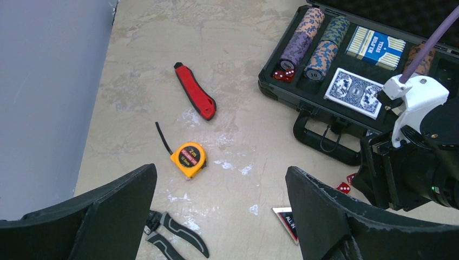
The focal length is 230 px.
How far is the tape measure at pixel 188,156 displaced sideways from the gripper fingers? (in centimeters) left: 7.3
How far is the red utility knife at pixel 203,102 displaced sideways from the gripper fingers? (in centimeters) left: 5.0
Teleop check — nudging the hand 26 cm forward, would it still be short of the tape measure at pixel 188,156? No.
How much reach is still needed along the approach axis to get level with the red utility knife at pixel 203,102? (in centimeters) 26.7
